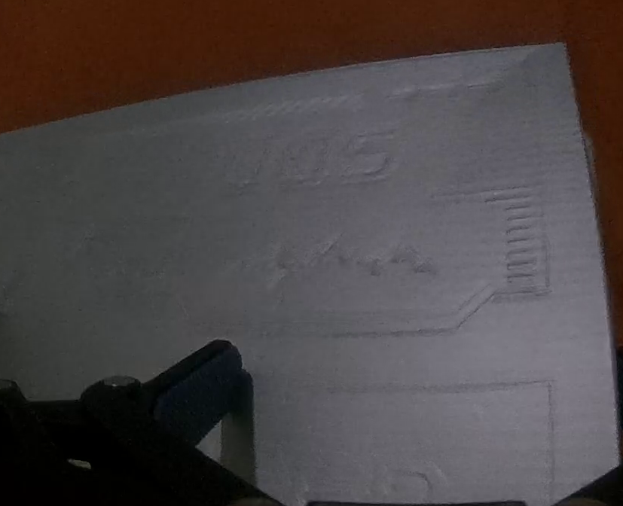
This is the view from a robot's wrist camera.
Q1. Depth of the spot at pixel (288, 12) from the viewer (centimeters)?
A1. Maybe 51.8 cm.

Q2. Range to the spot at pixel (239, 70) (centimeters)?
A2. About 51.6 cm from the camera.

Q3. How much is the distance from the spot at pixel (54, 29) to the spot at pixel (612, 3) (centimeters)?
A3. They're about 69.3 cm apart.

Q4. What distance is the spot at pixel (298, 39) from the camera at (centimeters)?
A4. Roughly 50.0 cm.

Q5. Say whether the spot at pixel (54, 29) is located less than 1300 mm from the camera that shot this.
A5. yes

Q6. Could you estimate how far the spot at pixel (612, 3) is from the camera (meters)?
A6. About 0.392 m from the camera.

